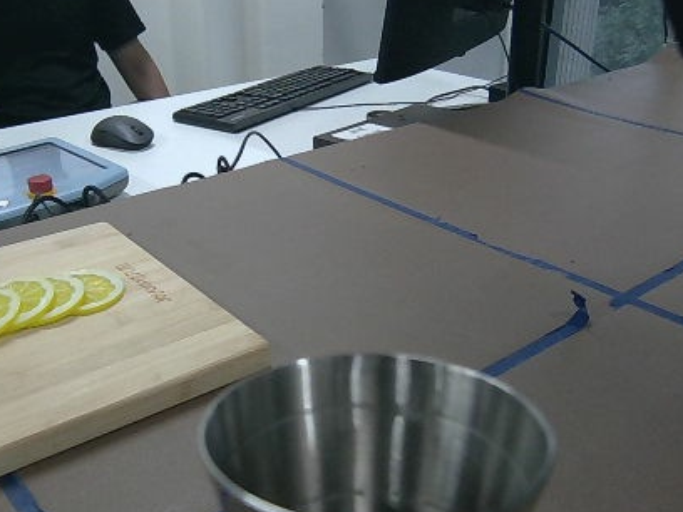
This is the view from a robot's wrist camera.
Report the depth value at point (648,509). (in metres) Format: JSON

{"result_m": 0.36}

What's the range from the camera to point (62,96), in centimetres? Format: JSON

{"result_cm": 169}

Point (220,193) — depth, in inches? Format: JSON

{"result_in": 29}

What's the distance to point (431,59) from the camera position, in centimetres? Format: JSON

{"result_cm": 106}

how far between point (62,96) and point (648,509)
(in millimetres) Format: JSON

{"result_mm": 1600}

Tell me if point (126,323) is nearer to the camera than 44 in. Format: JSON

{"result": true}

